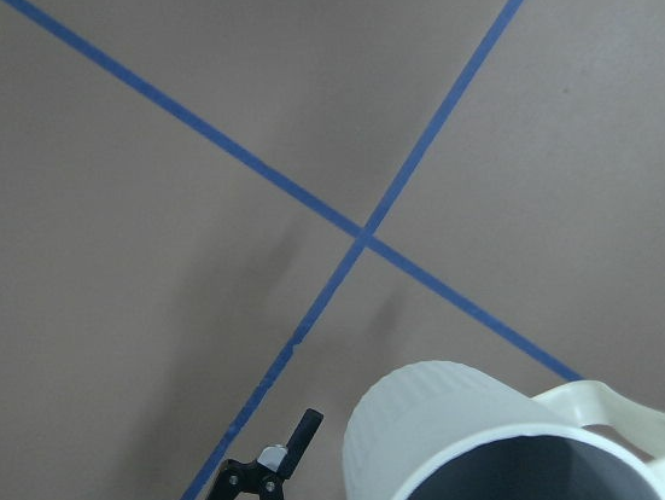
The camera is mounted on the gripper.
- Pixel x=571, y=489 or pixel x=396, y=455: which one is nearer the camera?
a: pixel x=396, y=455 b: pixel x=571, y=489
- a
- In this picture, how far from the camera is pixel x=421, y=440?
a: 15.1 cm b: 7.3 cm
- a
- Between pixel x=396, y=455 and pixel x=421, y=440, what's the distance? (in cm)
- 0.9 cm
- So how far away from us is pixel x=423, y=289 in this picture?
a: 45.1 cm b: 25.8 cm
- a
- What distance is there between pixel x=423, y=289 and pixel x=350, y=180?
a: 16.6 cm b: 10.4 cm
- b
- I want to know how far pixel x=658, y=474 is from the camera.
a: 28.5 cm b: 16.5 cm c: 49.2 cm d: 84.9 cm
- b
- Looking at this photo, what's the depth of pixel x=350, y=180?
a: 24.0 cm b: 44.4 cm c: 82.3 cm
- b
